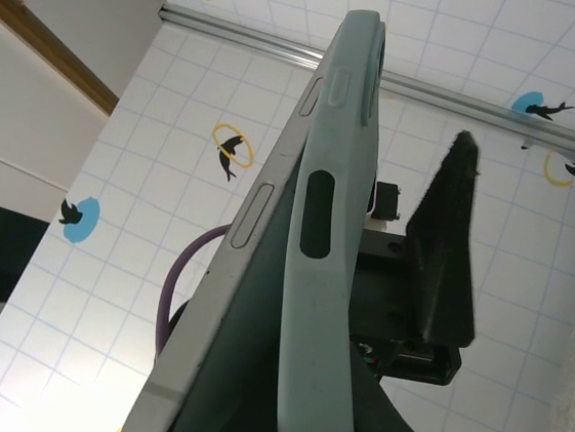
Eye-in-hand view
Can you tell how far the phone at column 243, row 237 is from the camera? Approx. 3.2 inches.
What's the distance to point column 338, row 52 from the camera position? Approx. 4.4 inches.
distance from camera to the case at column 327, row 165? Approx. 3.3 inches.
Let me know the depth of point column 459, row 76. Approx. 28.0 inches.
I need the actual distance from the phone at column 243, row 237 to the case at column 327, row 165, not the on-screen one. Approx. 0.9 inches.
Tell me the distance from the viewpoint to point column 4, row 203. Approx. 77.5 inches.
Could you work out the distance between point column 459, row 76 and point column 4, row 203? Approx. 82.6 inches.
